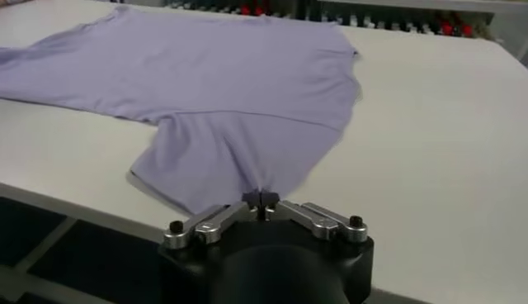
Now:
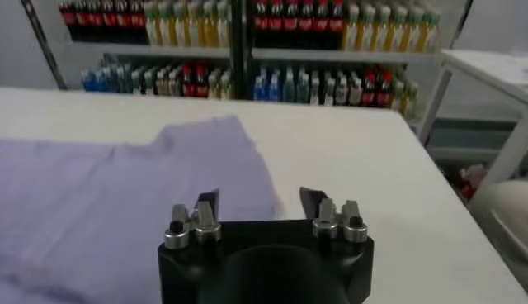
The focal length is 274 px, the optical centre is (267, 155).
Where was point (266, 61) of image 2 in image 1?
[327, 8]
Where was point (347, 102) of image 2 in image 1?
hidden
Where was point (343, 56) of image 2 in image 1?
[418, 2]
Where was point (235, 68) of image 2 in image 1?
[297, 8]
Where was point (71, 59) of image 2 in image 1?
out of view
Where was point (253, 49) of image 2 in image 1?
out of view
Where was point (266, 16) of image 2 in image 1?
out of view
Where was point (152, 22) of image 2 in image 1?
out of view
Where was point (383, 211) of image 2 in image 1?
[476, 120]
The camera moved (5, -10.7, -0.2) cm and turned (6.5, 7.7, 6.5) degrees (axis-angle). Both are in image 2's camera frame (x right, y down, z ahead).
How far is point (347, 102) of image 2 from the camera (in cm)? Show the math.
In image 1: hidden, so can't triangulate
Depth ≈ 147.5 cm
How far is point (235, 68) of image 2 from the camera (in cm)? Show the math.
In image 1: (297, 8)
Lens distortion: small
Corrected for the turn = (297, 8) rotated by (-6.5, -7.7, -6.5) degrees = (245, 46)
Parallax in y = 46 − 68 = -22 px
Pixels from centre = 46 − 155 = -109 px
Depth = (focal length × move down − pixels from centre × move ahead) / parallax = (274 × (-10.7) − (-109) × (-0.2)) / (-22) = (-2931.8 − 21.8) / (-22) = -2953.6 / (-22) = 134.3 cm
